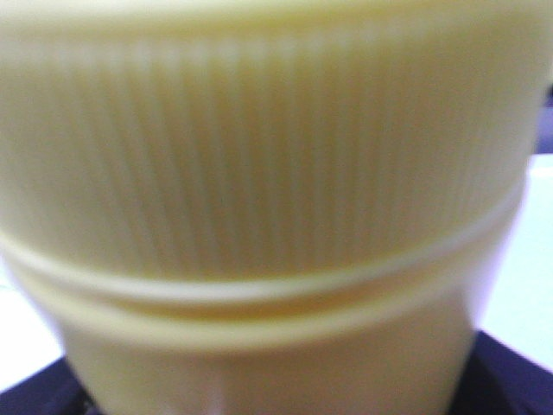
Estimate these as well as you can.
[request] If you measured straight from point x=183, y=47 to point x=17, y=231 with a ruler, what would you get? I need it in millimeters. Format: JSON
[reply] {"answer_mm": 57}
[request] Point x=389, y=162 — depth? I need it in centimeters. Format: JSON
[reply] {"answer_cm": 8.4}
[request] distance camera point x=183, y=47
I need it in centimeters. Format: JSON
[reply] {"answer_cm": 7.7}
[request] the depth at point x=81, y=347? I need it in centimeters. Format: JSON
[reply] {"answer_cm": 7.5}
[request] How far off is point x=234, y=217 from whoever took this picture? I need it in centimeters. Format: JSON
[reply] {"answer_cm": 7.9}
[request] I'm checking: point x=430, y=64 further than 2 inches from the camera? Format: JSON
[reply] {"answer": true}
